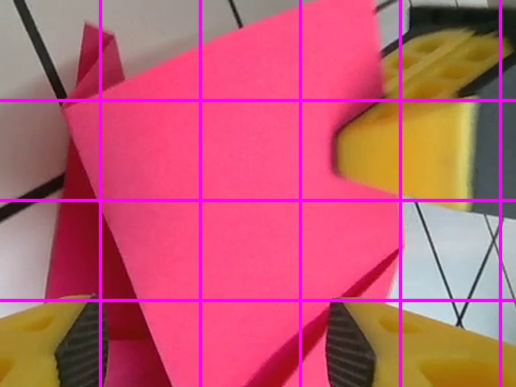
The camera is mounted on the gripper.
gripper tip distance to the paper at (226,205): 5 centimetres
